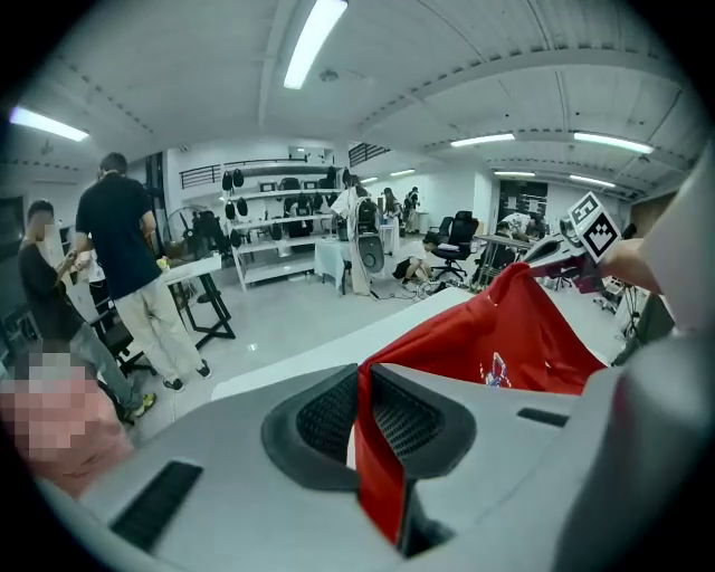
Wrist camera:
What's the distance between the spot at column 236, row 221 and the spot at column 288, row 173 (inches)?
about 47 inches
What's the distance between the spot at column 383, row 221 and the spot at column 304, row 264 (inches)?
about 80 inches
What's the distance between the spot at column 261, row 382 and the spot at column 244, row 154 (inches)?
about 362 inches
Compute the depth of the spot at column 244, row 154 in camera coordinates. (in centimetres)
about 545 centimetres
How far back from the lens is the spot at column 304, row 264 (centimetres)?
about 295 centimetres
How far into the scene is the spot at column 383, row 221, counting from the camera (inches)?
about 147 inches
